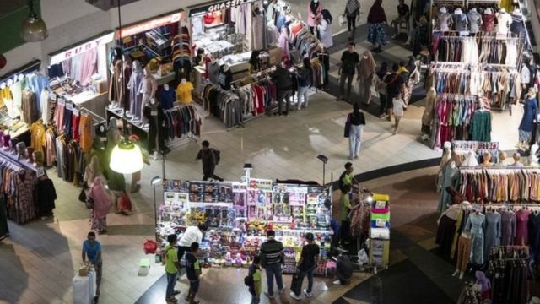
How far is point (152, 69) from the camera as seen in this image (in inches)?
1055

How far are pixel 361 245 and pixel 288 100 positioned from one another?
20.6 ft

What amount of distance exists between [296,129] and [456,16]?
234 inches

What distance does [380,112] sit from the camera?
88.3 feet

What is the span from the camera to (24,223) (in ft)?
72.9

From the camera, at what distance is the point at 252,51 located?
28.6 metres

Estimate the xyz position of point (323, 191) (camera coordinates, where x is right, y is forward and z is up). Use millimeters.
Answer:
(1015, 20797, -744)

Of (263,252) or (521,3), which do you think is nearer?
(263,252)

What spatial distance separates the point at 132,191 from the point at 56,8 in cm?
428

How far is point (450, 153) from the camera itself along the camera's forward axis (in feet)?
74.9

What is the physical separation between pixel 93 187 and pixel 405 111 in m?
9.21

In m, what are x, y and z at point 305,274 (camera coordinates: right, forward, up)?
(0.66, 20.06, -2.24)

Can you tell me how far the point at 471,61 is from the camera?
27.7m

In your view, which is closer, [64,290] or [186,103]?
[64,290]

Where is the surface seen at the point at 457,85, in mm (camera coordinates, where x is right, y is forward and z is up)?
(4483, 26203, 1582)

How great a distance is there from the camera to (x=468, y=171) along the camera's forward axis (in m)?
21.8

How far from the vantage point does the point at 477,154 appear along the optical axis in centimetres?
2258

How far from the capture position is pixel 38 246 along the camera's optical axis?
70.5 feet

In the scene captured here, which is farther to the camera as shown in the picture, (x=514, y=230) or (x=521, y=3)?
(x=521, y=3)

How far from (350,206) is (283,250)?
1957mm

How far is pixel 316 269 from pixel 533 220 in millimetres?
4162
